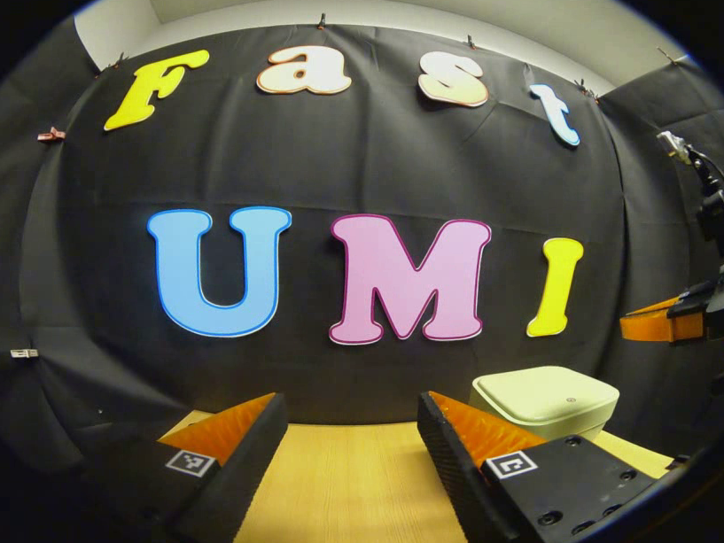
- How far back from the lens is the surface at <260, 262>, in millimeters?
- about 537 mm
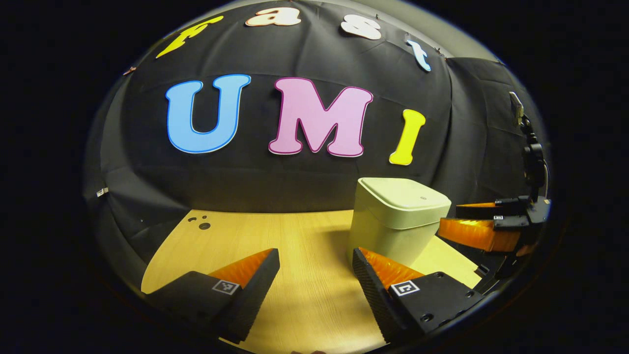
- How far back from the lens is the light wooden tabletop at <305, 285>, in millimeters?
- about 332 mm
